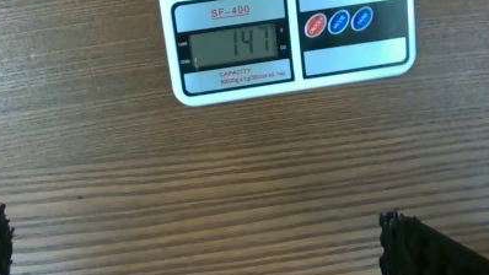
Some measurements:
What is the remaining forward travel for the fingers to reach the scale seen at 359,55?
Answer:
0.158 m.
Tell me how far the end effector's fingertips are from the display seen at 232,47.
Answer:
0.155 m.
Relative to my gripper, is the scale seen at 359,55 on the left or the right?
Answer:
Right.
